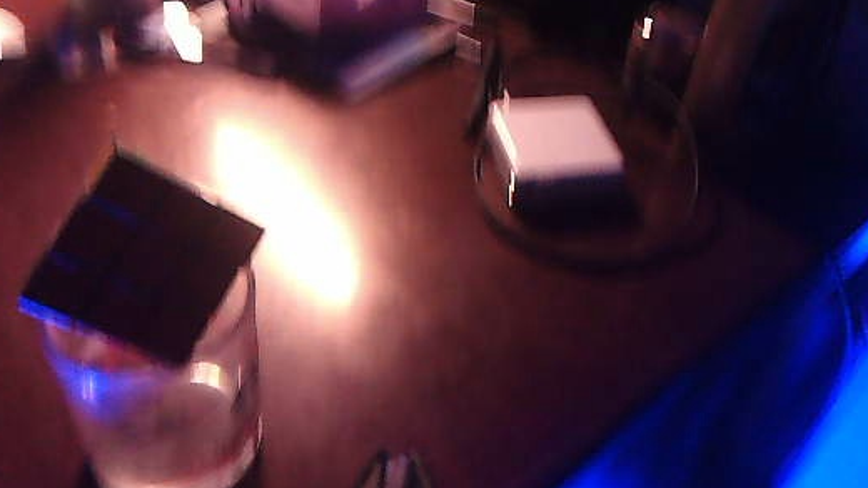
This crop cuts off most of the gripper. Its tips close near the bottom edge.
Operator: The cup at x=169, y=435 within 400 mm of the fingers' ends? (yes/no)
Robot: Yes.
